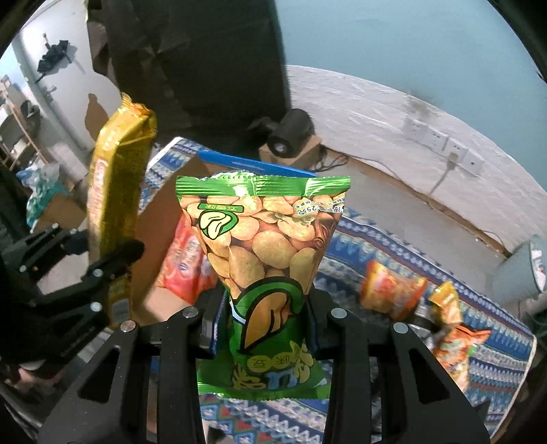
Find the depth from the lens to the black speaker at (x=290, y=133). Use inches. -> 30.2 in
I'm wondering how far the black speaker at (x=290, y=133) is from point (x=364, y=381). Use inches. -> 32.5 in
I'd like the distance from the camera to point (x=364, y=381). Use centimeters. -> 4.1 cm
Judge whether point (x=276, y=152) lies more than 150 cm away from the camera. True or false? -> False
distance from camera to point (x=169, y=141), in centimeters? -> 66.5 cm
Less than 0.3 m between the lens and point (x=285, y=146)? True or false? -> False
